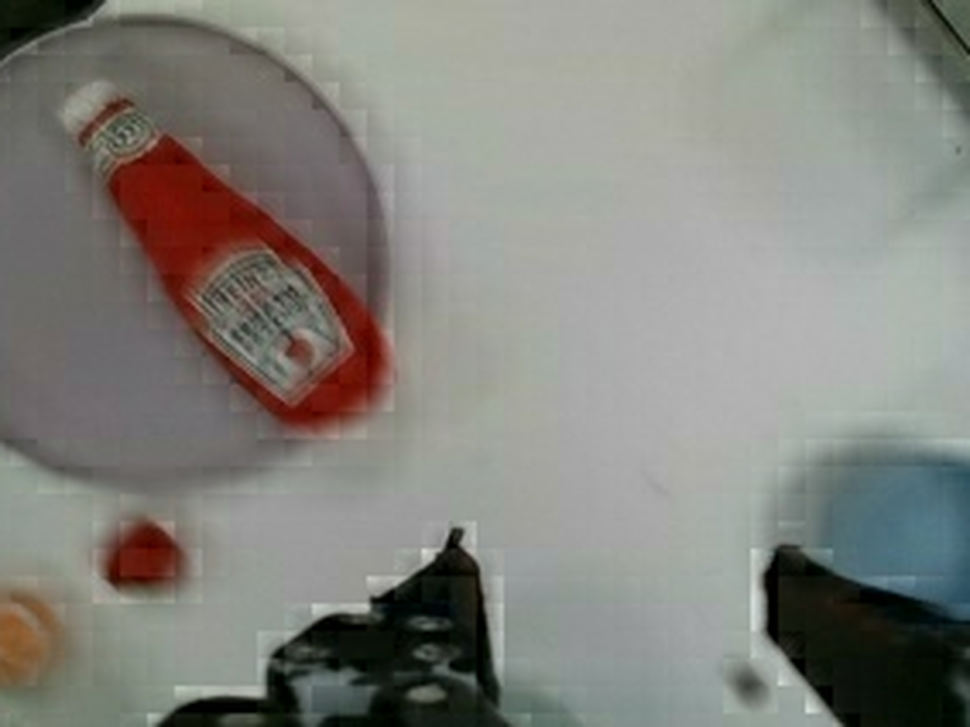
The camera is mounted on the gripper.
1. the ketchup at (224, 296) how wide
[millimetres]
62 millimetres.
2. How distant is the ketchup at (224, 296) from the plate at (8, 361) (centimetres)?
12.3 centimetres.
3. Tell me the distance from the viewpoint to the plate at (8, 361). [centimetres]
54.9 centimetres.
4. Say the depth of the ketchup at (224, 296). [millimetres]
525 millimetres.
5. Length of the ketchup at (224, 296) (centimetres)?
21.5 centimetres.
